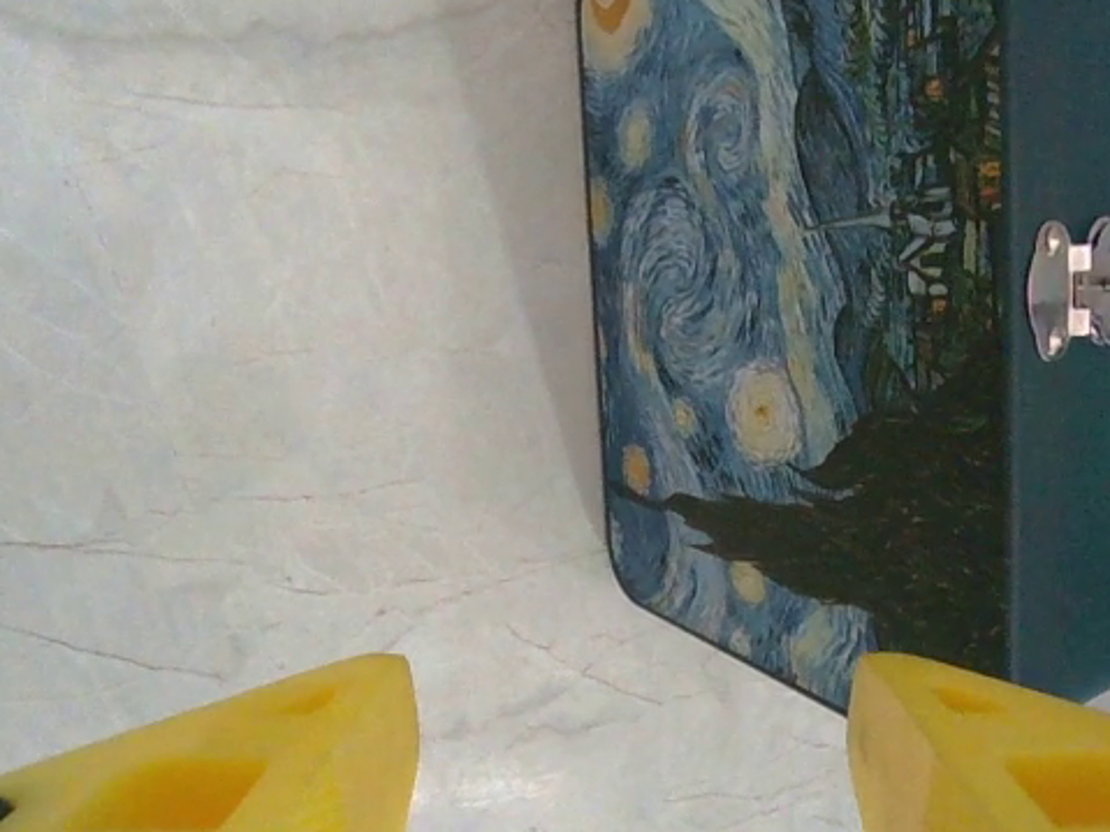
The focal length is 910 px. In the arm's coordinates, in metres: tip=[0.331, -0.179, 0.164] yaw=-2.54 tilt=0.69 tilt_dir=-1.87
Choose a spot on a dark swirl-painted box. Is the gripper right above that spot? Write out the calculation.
Dark swirl-painted box: at (807, 221)
Going straight down, the gripper lands at: (296, 485)
Error right in the picture ~ 0.076 m
Error up in the picture ~ 0.057 m
Picture right, in the arm's axes = (cos(yaw), sin(yaw)) = (cos(-2.54), sin(-2.54)) = (-0.824, -0.566)
Picture up, in the arm's axes = (-sin(yaw), cos(yaw)) = (0.566, -0.824)
Move = error right * picture right + error up * picture up = 0.076 * (-0.824, -0.566) + 0.057 * (0.566, -0.824) = (-0.030, -0.090) m
New position = tip + move = (0.331, -0.179) + (-0.030, -0.090) = (0.301, -0.269) m
Length of the move = sqrt((-0.030)**2 + (-0.090)**2) = 0.095 m
Lined up (within 0.02 m)? 0.095 >= 0.02, so no
